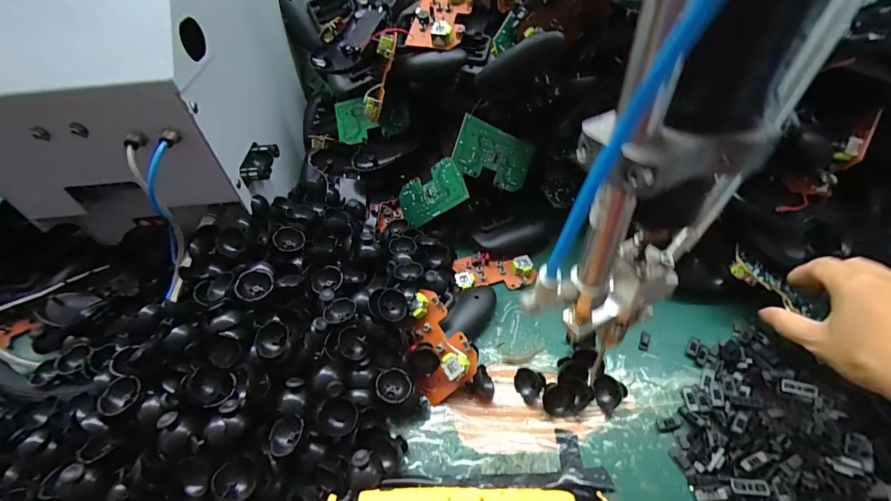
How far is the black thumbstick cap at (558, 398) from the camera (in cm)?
31.1
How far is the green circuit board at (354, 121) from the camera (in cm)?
46.2
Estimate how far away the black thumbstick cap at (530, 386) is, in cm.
32.3
